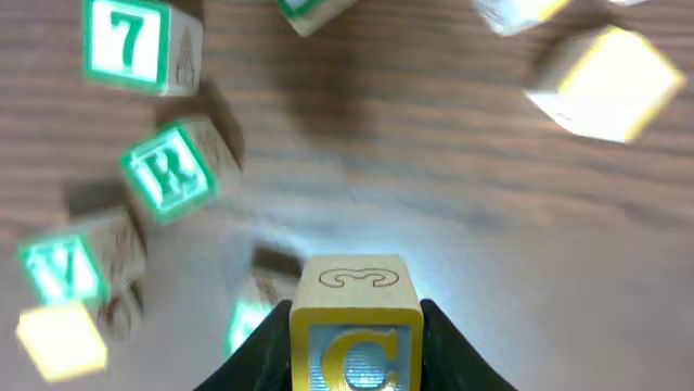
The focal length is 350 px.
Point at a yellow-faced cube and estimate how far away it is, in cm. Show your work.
Position in the image: (355, 315)
Edge pixels: (290, 323), (422, 323)
Apparent size = 422 - 290 = 132 px
Actual size ≈ 2.8 cm
Distance = focal length * actual size / apparent size = 350 * 2.8 / 132 = 7.4 cm
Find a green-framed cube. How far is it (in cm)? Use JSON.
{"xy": [143, 37], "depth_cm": 12.2}
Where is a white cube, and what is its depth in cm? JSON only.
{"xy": [608, 82], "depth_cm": 12.9}
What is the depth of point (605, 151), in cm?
16.7
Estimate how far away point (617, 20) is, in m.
0.152
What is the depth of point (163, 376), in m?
0.196
